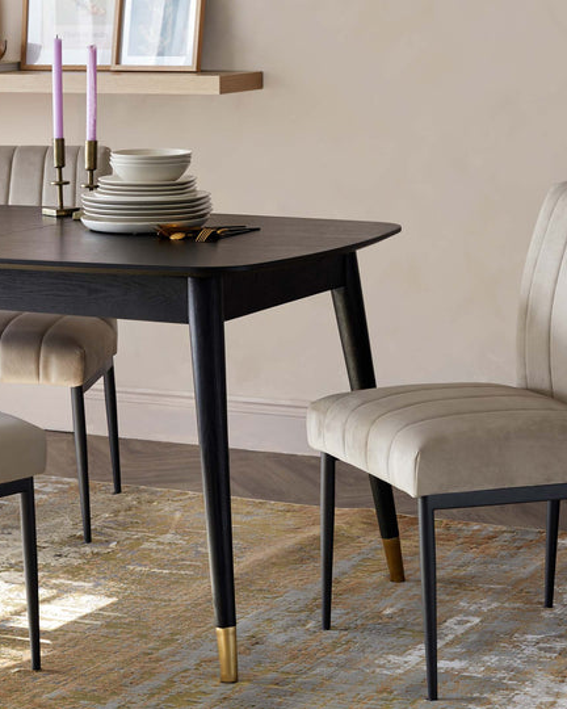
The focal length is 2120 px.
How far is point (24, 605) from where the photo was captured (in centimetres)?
451

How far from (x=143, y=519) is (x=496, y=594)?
121 centimetres

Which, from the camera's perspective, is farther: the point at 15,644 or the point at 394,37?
the point at 394,37

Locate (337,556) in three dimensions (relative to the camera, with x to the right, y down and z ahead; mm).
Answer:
(129, 476, 5009)

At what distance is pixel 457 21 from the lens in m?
6.04

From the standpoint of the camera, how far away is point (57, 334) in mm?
5104

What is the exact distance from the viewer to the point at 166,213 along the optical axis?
172 inches

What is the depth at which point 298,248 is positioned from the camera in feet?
13.4

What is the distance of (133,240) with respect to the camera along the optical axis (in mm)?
4255

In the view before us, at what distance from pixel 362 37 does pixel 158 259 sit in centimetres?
254

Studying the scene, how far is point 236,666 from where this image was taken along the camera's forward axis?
3917mm

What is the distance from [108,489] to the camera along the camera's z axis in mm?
5897

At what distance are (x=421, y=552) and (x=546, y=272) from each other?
2.84 feet

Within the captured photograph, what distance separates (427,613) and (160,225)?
108 cm

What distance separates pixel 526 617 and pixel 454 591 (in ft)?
0.93

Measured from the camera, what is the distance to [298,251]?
4.03 metres

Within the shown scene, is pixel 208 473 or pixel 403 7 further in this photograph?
pixel 403 7

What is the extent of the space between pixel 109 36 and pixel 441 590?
2.68 meters

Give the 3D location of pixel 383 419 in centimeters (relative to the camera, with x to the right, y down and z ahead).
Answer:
(19, 12, 391)

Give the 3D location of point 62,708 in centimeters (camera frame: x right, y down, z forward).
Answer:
(-39, 62, 374)

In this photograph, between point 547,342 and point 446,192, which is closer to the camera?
point 547,342
